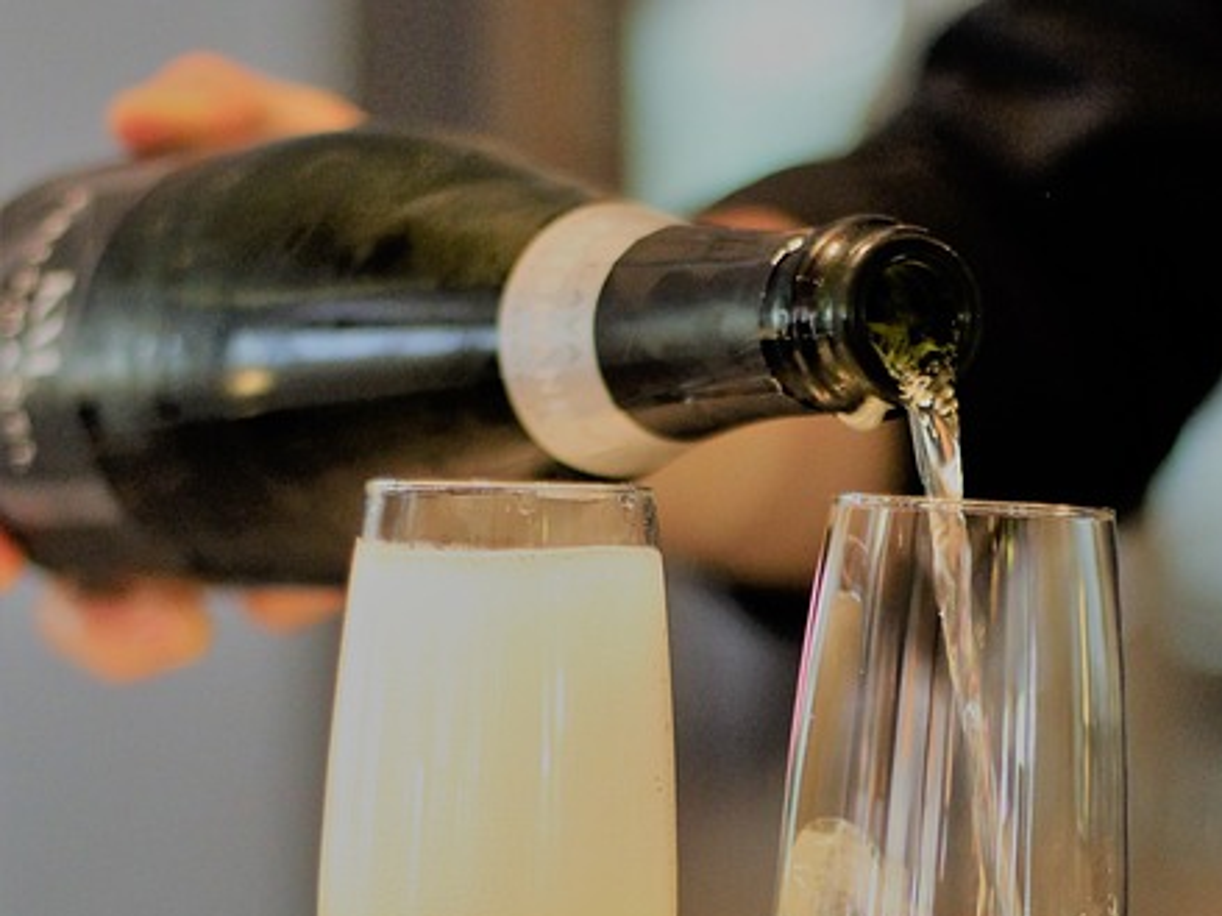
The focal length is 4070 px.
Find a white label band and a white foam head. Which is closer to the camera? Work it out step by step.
White label band: at (566, 343), depth ≈ 77.4 cm
White foam head: at (502, 753), depth ≈ 65.4 cm
Compare the depths: 65.4 < 77.4
Answer: white foam head
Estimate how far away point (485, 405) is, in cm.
80.0
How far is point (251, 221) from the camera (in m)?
0.848
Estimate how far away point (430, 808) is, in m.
0.655
